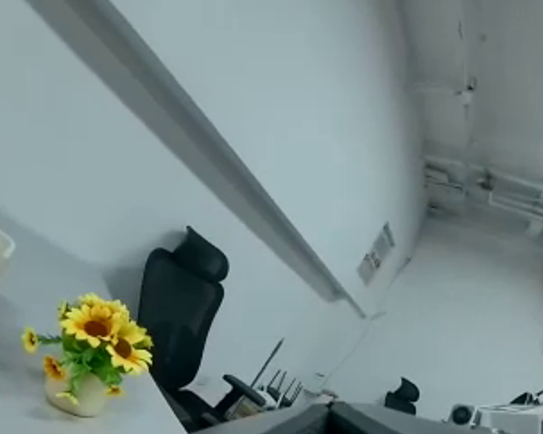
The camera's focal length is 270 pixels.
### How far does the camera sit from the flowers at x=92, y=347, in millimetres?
300

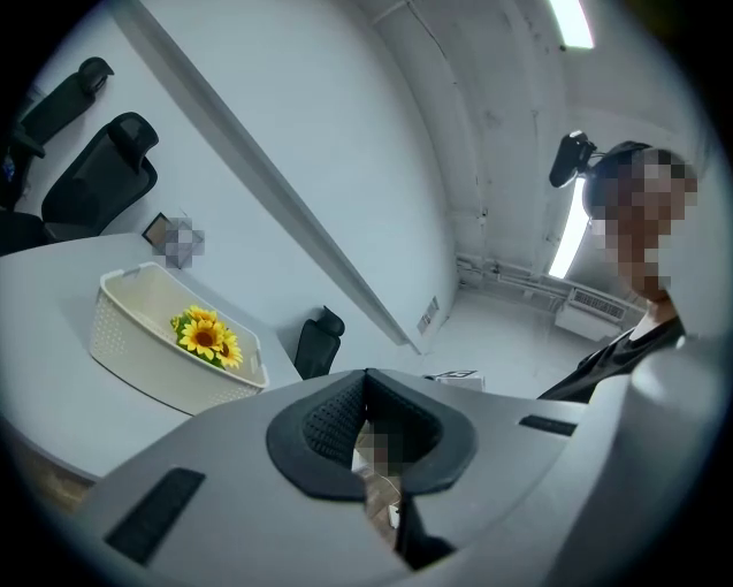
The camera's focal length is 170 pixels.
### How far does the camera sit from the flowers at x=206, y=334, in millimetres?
255

